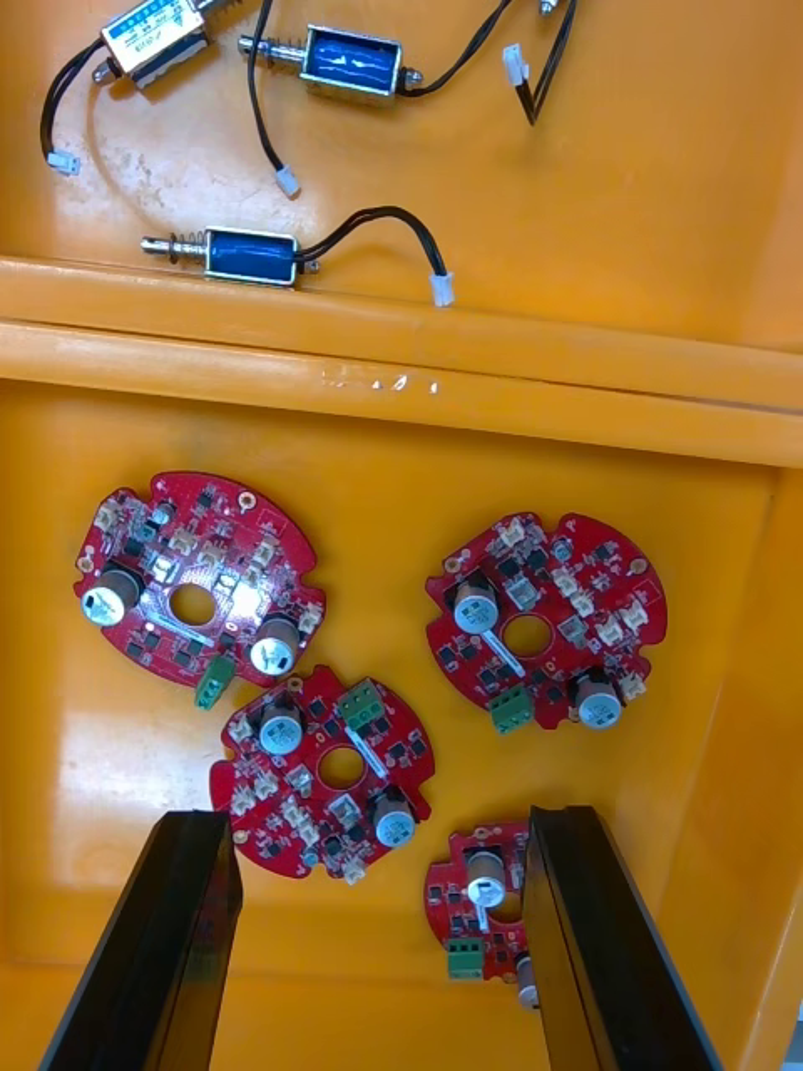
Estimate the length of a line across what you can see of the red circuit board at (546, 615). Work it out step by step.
Actual span ≈ 9.0 cm
Edge pixels: (435, 654), (658, 578)
Span in pixels = √((658 - 435)² + (654 - 578)²) = 236 px
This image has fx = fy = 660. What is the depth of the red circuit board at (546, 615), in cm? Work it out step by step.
Distance = focal length · actual span / span in pixels = 660 · 9.0 / 236 = 25.2 cm
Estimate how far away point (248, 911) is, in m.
0.30
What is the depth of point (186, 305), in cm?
16.9
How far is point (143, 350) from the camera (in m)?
0.17
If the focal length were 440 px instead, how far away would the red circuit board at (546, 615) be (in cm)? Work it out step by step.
Distance = focal length · actual span / span in pixels = 440 · 9.0 / 236 = 16.8 cm
